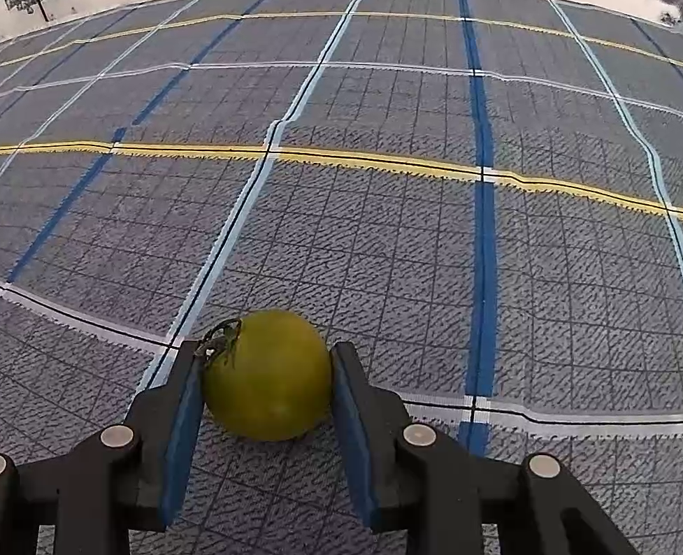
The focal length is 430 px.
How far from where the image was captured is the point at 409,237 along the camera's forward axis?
0.169 m

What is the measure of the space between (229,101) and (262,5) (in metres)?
0.206

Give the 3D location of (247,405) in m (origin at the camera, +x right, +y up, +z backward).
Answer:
(-0.022, -0.032, -0.102)

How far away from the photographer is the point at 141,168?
0.211m

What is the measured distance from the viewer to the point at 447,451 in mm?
79

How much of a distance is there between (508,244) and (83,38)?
1.731 feet

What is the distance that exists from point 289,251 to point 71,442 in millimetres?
110

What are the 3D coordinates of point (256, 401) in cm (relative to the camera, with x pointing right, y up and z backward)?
(-2.0, -3.1, -10.2)

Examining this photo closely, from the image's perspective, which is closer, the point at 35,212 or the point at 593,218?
the point at 593,218

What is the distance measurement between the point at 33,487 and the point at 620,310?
18.6 cm

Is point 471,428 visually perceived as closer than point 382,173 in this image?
Yes

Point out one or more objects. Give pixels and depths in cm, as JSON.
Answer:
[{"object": "green tomato", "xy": [267, 374], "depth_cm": 10.3}, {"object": "plaid cloth", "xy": [409, 224], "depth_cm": 17.4}]

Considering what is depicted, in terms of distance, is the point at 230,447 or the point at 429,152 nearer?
the point at 230,447

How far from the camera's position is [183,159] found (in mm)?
212

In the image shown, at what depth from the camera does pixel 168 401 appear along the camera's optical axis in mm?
89

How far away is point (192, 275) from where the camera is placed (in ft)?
0.538

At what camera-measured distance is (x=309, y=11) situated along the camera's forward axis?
342 millimetres

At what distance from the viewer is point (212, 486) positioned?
11.5cm
